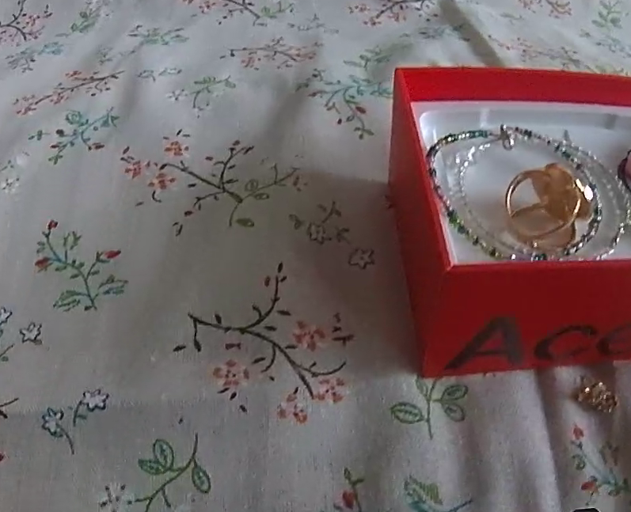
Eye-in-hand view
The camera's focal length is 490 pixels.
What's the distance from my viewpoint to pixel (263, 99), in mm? 279
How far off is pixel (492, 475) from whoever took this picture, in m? 0.162
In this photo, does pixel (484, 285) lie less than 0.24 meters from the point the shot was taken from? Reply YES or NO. YES
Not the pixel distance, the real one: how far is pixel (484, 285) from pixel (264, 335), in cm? 7.6
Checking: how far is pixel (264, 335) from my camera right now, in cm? 18.8
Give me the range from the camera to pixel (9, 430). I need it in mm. 165
